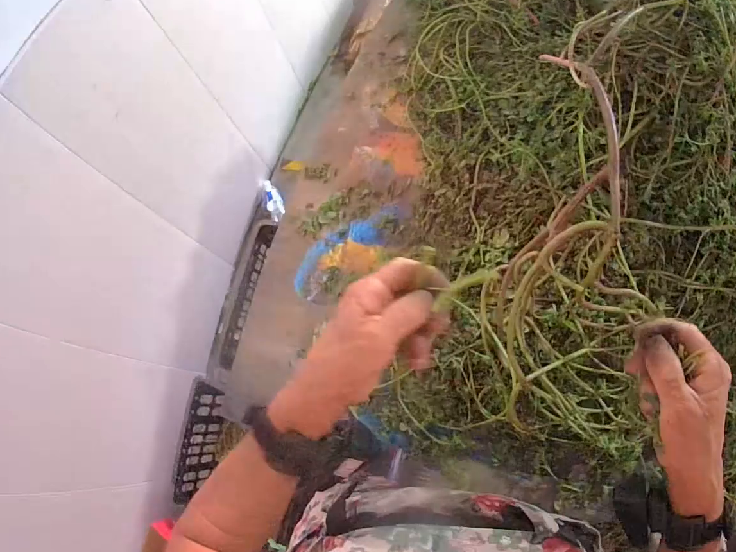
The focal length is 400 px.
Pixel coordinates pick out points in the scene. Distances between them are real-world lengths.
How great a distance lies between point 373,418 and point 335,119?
43.2cm

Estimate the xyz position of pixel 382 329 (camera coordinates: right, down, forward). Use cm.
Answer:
(1.0, 3.5, 25.9)

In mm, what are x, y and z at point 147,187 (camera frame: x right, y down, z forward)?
(-680, -277, 1053)

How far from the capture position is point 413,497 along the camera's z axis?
316 millimetres

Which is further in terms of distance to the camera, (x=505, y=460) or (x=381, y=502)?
(x=505, y=460)

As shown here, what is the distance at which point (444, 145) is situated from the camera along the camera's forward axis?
0.489 metres

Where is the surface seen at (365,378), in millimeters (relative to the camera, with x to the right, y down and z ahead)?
(-3, 69, 261)

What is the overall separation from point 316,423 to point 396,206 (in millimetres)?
310

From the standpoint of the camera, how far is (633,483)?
31.3 centimetres

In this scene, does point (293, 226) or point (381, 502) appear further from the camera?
point (293, 226)

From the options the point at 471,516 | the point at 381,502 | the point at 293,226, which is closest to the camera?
the point at 471,516

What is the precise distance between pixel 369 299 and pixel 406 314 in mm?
28

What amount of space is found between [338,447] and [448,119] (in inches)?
16.62

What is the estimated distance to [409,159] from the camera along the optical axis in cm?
50.8

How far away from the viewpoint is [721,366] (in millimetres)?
177

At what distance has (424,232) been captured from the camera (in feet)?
1.532

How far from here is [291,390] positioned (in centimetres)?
25.6

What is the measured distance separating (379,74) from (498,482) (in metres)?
0.597

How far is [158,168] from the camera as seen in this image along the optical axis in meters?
1.054

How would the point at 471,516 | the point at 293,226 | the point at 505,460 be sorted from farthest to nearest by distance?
the point at 293,226 > the point at 505,460 > the point at 471,516

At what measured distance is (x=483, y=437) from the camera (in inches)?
14.84

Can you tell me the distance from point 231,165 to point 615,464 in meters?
1.358

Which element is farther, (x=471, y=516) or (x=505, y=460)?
(x=505, y=460)
